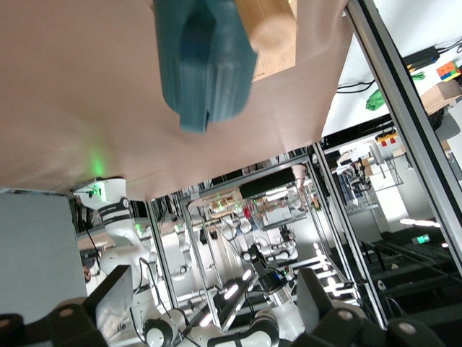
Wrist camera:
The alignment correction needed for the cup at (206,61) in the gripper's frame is 1 cm to the left and 13 cm up.
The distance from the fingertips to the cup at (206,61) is 13 cm.
